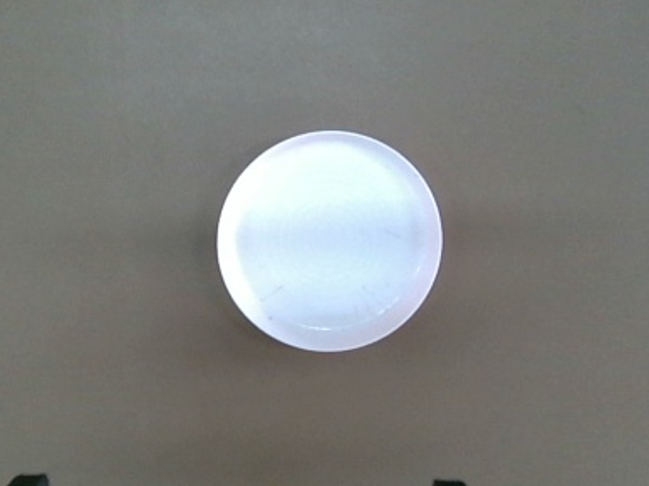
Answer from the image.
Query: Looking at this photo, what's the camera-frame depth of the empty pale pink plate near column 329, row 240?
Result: Approx. 546 millimeters
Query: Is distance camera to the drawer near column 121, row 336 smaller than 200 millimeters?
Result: No drawer in view
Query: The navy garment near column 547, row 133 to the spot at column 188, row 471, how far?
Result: No navy garment in this image
